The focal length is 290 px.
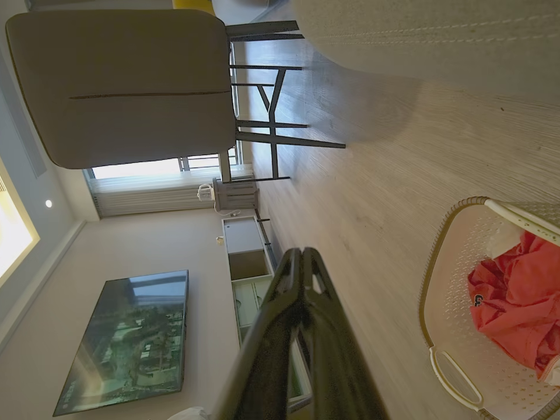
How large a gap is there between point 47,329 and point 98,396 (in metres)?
0.922

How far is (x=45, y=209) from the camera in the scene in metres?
3.267

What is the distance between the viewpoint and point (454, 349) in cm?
46.8

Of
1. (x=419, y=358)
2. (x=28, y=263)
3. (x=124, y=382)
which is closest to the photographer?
(x=419, y=358)

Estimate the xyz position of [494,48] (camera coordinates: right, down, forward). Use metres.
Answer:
(0.118, -0.089, 0.147)

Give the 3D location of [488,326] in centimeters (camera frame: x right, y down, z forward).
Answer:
(31.9, 17.9, 41.6)

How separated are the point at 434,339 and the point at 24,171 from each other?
12.415 ft

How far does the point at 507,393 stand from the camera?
1.283 ft

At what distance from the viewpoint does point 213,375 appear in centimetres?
198.7

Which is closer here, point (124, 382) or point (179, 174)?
point (124, 382)

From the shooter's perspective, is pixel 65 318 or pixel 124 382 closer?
pixel 124 382

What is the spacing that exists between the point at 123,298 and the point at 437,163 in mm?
2728

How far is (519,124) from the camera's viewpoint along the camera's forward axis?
43.0cm

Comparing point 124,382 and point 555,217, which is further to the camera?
point 124,382

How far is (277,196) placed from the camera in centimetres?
255.9

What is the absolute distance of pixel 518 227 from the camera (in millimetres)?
396

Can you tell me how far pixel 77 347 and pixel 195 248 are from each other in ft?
4.355

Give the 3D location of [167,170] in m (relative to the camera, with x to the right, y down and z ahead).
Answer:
(-1.513, -0.532, 3.966)

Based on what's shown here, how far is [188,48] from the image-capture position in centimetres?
84.2

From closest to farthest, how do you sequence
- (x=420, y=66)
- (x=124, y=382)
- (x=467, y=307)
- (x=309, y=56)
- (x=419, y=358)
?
(x=420, y=66), (x=467, y=307), (x=419, y=358), (x=309, y=56), (x=124, y=382)

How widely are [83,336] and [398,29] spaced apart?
9.112ft

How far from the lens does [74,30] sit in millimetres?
729

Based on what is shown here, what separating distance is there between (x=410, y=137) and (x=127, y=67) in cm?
77.2
